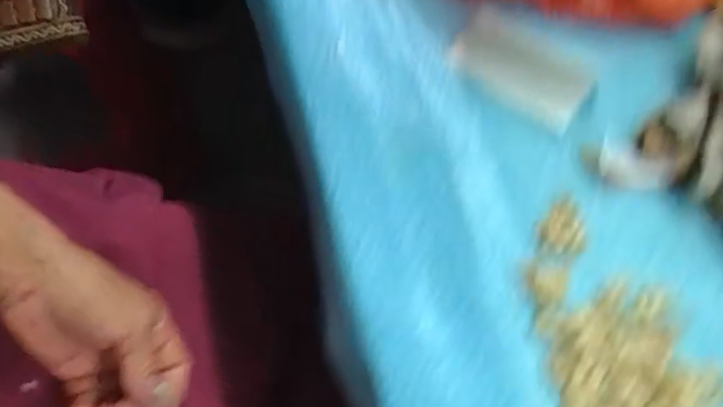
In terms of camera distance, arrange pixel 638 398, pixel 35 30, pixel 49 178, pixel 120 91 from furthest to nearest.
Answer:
pixel 120 91, pixel 35 30, pixel 49 178, pixel 638 398

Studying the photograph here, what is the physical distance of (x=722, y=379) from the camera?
12.36 inches

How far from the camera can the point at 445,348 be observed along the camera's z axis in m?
0.31

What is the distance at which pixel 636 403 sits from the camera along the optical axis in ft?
0.99

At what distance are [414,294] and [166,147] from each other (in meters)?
0.80

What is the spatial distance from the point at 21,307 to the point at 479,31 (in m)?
0.31

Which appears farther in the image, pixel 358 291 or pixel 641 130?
pixel 641 130

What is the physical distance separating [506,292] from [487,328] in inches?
0.85

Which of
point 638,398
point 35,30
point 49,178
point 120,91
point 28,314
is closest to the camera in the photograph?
point 638,398

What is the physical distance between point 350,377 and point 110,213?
0.27m

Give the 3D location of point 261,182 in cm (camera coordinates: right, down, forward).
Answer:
(-15.8, -3.3, 102.9)

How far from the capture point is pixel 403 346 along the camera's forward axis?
0.31 metres

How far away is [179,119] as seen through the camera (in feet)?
3.30

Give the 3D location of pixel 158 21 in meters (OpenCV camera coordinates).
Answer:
(-0.279, -0.251, 0.893)

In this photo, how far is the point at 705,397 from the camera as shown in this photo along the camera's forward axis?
1.010ft

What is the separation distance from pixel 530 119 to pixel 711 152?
0.310ft

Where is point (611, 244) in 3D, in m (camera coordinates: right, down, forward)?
(0.129, 0.021, 0.340)

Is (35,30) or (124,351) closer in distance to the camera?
(124,351)

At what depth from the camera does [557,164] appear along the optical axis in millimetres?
358

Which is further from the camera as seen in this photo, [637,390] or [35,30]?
[35,30]

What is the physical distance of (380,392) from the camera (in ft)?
0.99

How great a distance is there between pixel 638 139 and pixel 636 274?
0.259 feet

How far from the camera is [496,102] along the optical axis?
37.0 centimetres
